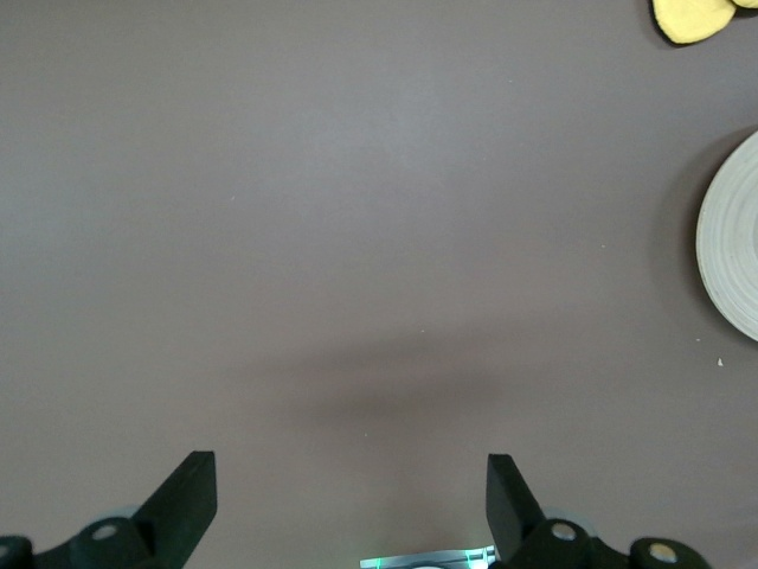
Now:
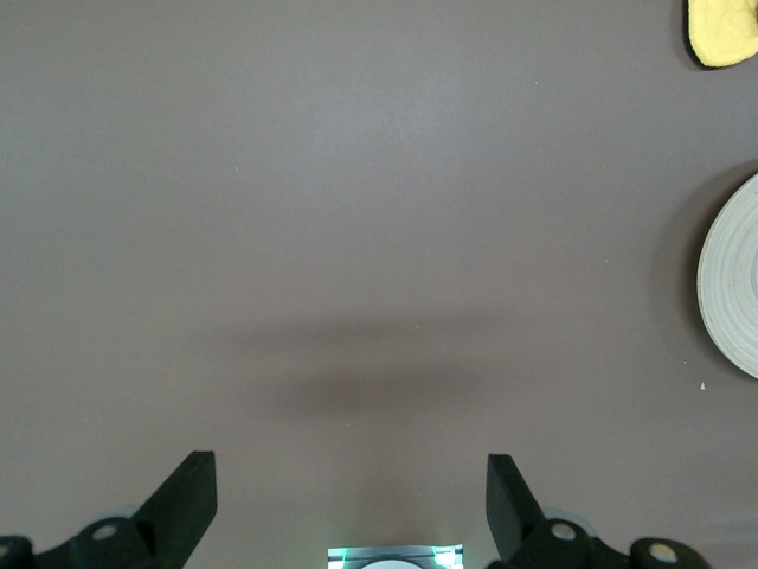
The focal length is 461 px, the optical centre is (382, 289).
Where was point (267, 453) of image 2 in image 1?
[290, 470]
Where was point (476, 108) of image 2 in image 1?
[455, 113]
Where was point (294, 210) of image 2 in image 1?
[291, 231]
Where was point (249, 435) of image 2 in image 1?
[271, 454]
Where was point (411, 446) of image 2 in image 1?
[431, 450]
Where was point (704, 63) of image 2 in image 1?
[675, 41]
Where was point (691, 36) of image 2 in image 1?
[658, 16]
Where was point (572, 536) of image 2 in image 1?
on the gripper
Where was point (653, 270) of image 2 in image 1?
[652, 250]
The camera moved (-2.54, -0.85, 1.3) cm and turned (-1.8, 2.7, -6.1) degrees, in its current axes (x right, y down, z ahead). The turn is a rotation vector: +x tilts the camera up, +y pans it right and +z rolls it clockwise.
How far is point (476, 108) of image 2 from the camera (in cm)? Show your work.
In image 1: (455, 113)
Lens distortion: small
With the camera's turn undone = (455, 113) rotated by (1.8, -2.7, 6.1) degrees = (453, 105)
Parallax in x = 453 − 476 = -23 px
Pixels from centre = 453 − 382 = 71 px
Depth = (focal length × move right − pixels from centre × move ahead) / parallax = (461 × (-2.54) − 71 × 1.3) / (-23) = (-1170.94 − 92.3) / (-23) = -1263.24 / (-23) = 54.9 cm
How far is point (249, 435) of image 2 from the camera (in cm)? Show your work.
In image 1: (271, 454)
Lens distortion: small
With the camera's turn undone = (271, 454) rotated by (1.8, -2.7, 6.1) degrees = (233, 426)
Parallax in x = 233 − 249 = -16 px
Pixels from centre = 233 − 382 = -149 px
Depth = (focal length × move right − pixels from centre × move ahead) / parallax = (461 × (-2.54) − (-149) × 1.3) / (-16) = (-1170.94 − (-193.7)) / (-16) = -977.24 / (-16) = 61.1 cm
